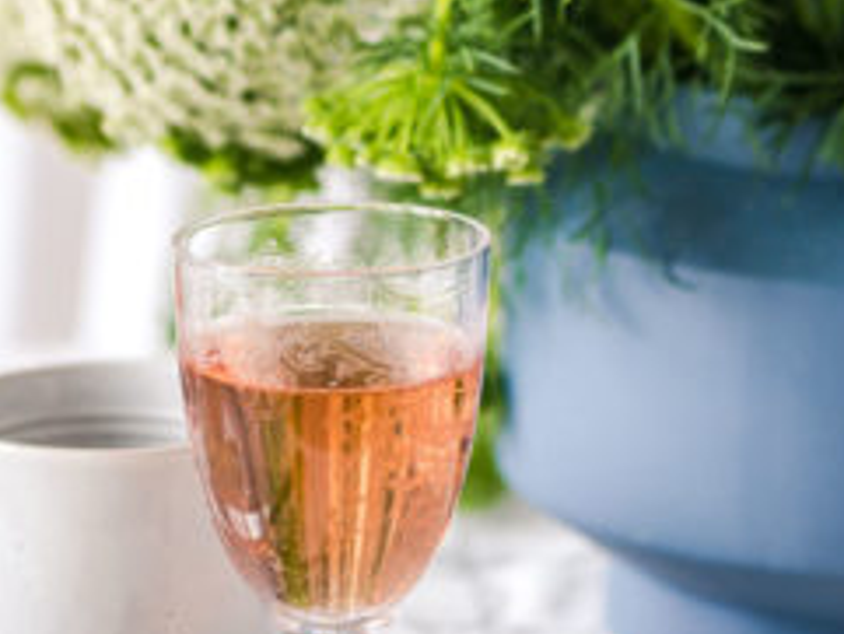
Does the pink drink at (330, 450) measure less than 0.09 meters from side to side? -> Yes
